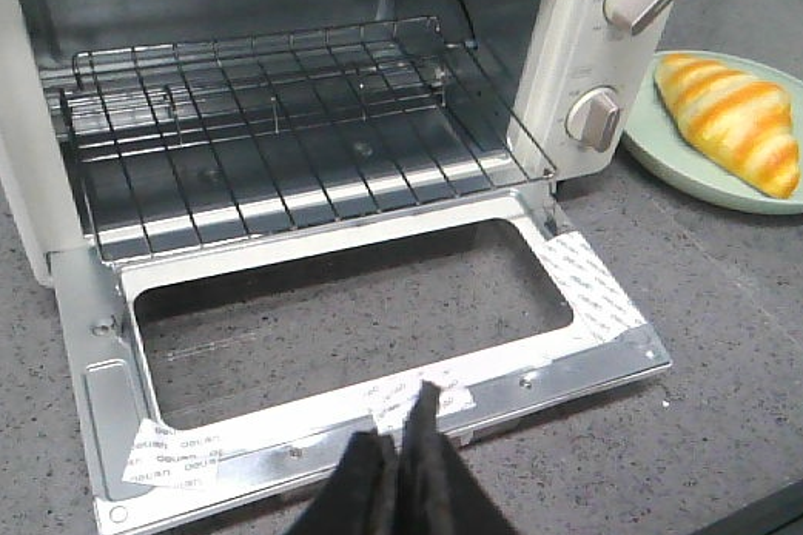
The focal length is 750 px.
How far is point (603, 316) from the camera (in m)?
0.408
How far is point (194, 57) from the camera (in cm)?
53.2
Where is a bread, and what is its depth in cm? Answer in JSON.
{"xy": [731, 114], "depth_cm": 55.3}
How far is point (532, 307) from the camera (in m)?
0.451
